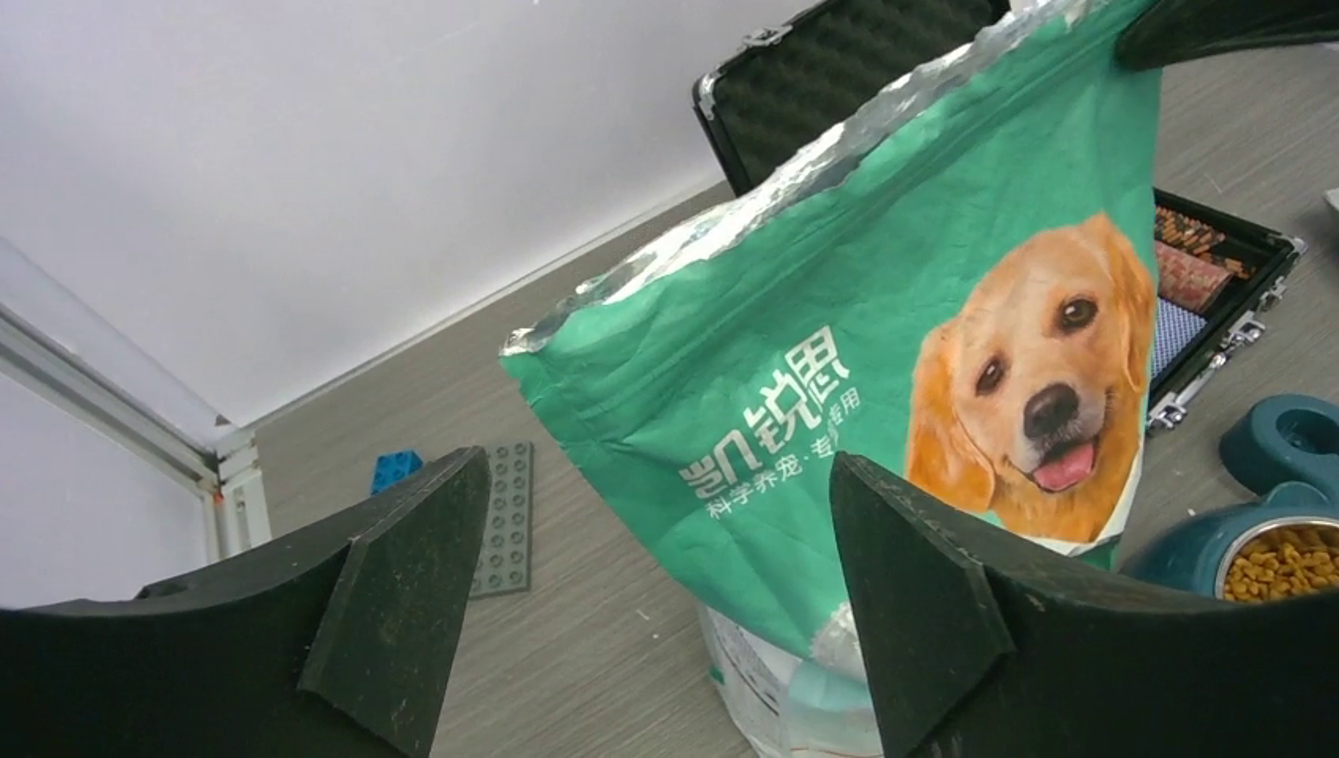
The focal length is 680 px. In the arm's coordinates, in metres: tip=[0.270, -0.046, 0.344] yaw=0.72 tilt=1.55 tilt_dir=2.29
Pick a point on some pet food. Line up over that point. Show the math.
Pet food: at (1286, 564)
Going straight down, the gripper lands at: (695, 555)
Error right in the picture ≈ 0.280 m
Error up in the picture ≈ 0.068 m
Picture right, in the arm's axes = (cos(yaw), sin(yaw)) = (cos(0.72), sin(0.72)) = (0.752, 0.659)
Picture up, in the arm's axes = (-sin(yaw), cos(yaw)) = (-0.659, 0.752)
Move = error right · picture right + error up · picture up = 0.280 · (0.752, 0.659) + 0.068 · (-0.659, 0.752) = (0.166, 0.236) m
Goal = tip + move = (0.270, -0.046) + (0.166, 0.236) = (0.436, 0.190) m
Distance to move = √(0.166² + 0.236²) = 0.289 m
Already lined up (within 0.02 m)? 0.289 ≥ 0.02, so no
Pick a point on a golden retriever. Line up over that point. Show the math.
Golden retriever: at (1030, 379)
Going straight down, the gripper lands at: (695, 555)
Error right in the picture ≈ 0.110 m
Error up in the picture ≈ 0.060 m
Picture right, in the arm's axes = (cos(yaw), sin(yaw)) = (cos(0.72), sin(0.72)) = (0.752, 0.659)
Picture up, in the arm's axes = (-sin(yaw), cos(yaw)) = (-0.659, 0.752)
Move = error right · picture right + error up · picture up = 0.110 · (0.752, 0.659) + 0.060 · (-0.659, 0.752) = (0.043, 0.118) m
Goal = tip + move = (0.270, -0.046) + (0.043, 0.118) = (0.313, 0.072) m
Distance to move = √(0.043² + 0.118²) = 0.126 m
Already lined up (within 0.02 m)? 0.126 ≥ 0.02, so no
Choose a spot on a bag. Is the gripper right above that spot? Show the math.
Bag: at (894, 311)
Going straight down, the gripper lands at: (695, 555)
Error right in the picture ≈ 0.064 m
Error up in the picture ≈ 0.057 m
Picture right, in the arm's axes = (cos(yaw), sin(yaw)) = (cos(0.72), sin(0.72)) = (0.752, 0.659)
Picture up, in the arm's axes = (-sin(yaw), cos(yaw)) = (-0.659, 0.752)
Move = error right · picture right + error up · picture up = 0.064 · (0.752, 0.659) + 0.057 · (-0.659, 0.752) = (0.011, 0.085) m
Goal = tip + move = (0.270, -0.046) + (0.011, 0.085) = (0.281, 0.039) m
Distance to move = √(0.011² + 0.085²) = 0.086 m
Lined up (within 0.02 m)? 0.086 ≥ 0.02, so no
